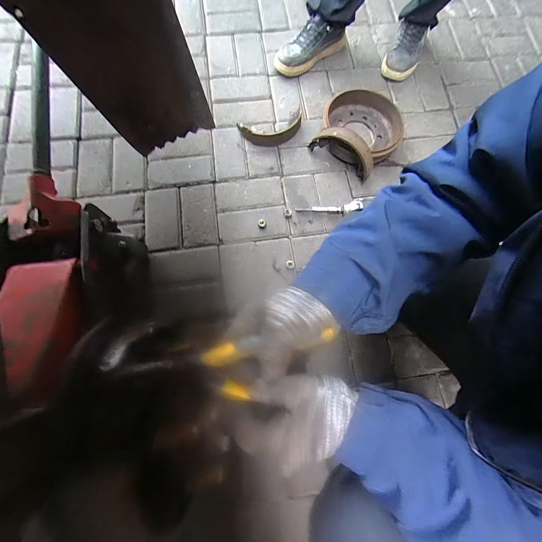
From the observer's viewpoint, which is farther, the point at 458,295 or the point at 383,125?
the point at 383,125

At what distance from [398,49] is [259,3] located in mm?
583

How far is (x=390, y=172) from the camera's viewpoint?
0.793 metres

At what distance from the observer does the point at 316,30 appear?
83.9 cm

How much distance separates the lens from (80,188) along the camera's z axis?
753 millimetres

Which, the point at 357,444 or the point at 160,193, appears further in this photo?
the point at 160,193

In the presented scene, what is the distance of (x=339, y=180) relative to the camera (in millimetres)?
783

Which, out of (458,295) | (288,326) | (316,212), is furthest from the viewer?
(316,212)

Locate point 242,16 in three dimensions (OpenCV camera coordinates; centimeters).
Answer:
(-10.9, -98.0, 98.8)

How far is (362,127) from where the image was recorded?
0.851m

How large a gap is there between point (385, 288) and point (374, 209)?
0.084m

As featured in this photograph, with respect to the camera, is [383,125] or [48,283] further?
[383,125]

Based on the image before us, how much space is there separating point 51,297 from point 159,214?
13.43 inches

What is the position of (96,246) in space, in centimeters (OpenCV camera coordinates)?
(-37.5, -5.2, 55.1)

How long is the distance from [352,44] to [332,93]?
0.236 m

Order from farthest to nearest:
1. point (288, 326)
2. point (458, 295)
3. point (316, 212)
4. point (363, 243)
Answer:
point (316, 212) → point (458, 295) → point (363, 243) → point (288, 326)

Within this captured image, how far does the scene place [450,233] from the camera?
0.768 feet

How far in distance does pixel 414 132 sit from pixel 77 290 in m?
1.070

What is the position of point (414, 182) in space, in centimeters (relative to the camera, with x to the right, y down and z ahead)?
(14.6, -9.0, 26.2)

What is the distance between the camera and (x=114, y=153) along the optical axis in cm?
79.5

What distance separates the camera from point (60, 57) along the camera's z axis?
30.3 centimetres

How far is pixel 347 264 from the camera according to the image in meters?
0.240

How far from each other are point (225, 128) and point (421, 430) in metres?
0.913
